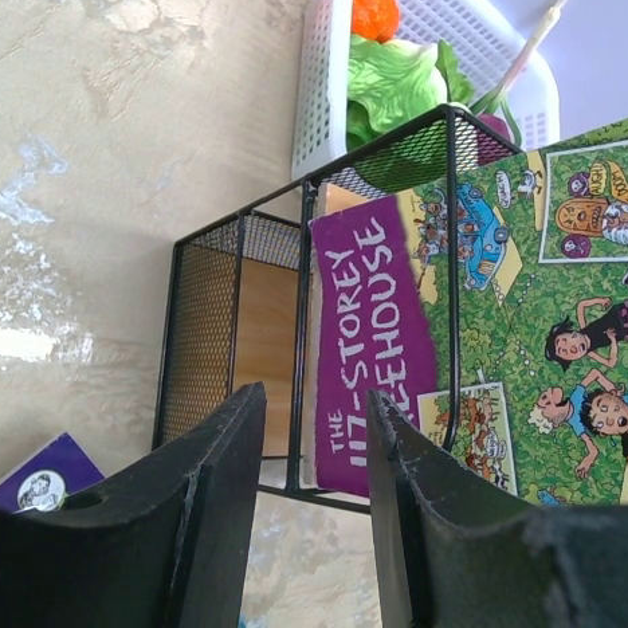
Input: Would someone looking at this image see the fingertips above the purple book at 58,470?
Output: Yes.
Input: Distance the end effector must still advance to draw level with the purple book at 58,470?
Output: Still 1.8 in.
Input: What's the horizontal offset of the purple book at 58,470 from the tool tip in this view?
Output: 5.8 in left to line up with the purple book at 58,470.
